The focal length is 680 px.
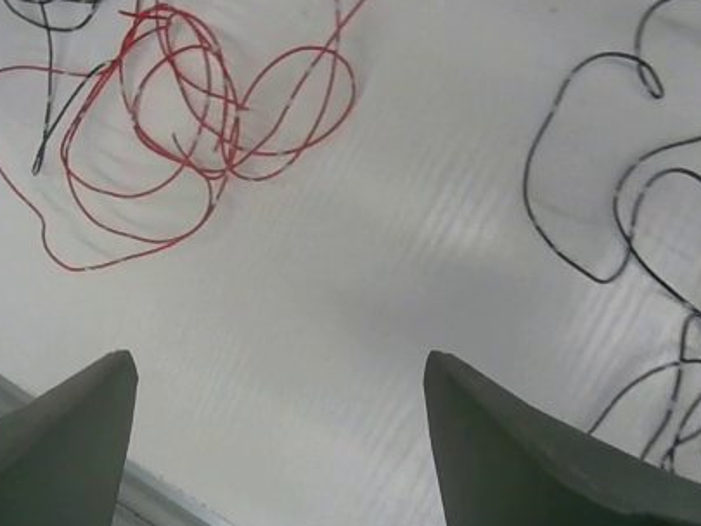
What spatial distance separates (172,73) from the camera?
0.308 m

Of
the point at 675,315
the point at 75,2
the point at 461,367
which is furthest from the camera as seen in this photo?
the point at 75,2

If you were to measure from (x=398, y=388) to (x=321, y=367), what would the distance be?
35 millimetres

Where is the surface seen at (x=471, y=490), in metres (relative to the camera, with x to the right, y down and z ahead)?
(0.021, 0.039, 0.116)

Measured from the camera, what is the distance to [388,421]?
289 millimetres

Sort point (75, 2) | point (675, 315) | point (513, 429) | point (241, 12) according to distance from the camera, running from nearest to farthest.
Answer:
point (513, 429)
point (675, 315)
point (241, 12)
point (75, 2)

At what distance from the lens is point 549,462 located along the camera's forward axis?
8.9 cm

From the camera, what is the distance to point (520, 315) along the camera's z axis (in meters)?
0.275

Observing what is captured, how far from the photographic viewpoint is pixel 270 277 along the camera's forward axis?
0.300 meters

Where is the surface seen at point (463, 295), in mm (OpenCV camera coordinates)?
(45, 13, 280)

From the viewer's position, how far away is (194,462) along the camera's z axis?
31.3 cm

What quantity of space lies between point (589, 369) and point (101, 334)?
8.73 inches

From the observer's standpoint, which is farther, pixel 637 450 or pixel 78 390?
pixel 637 450

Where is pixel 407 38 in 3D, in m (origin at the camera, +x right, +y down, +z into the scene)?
(0.023, -0.091, 0.282)

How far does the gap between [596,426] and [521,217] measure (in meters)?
0.086

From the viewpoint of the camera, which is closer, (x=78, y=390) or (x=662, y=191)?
(x=78, y=390)

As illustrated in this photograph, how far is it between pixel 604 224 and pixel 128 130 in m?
0.212

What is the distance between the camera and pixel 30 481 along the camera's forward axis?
86 mm

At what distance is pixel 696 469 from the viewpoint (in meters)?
0.261

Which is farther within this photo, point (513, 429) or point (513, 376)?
point (513, 376)

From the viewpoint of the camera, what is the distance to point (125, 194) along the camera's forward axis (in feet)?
1.037

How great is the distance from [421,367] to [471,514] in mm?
169

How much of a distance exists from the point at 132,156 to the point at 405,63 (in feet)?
0.437
